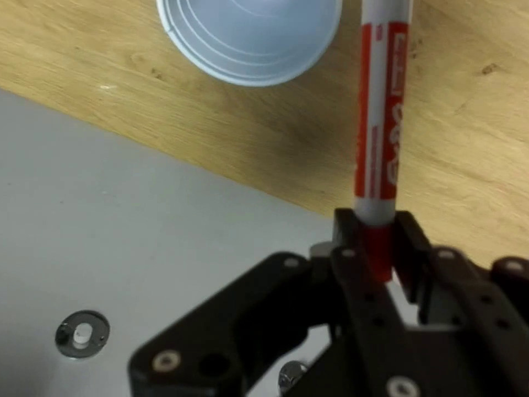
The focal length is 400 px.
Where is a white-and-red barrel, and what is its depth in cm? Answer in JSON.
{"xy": [379, 122], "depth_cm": 14.5}
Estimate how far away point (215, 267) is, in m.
0.74
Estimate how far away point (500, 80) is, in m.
0.36
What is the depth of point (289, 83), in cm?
38.1
